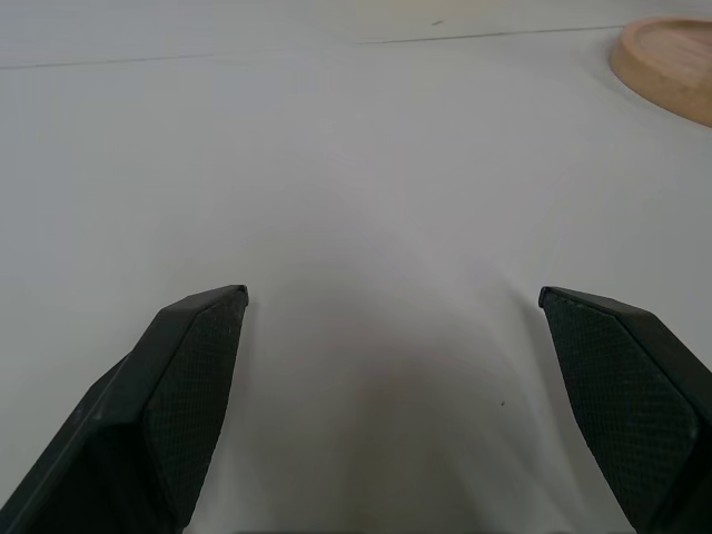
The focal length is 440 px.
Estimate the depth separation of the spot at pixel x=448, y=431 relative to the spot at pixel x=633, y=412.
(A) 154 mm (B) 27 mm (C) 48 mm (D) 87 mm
(B) 27 mm

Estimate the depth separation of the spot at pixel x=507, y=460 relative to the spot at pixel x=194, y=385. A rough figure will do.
23 mm

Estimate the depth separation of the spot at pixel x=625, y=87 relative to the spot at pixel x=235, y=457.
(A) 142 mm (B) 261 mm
(A) 142 mm

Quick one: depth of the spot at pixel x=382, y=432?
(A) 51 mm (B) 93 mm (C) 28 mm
(B) 93 mm

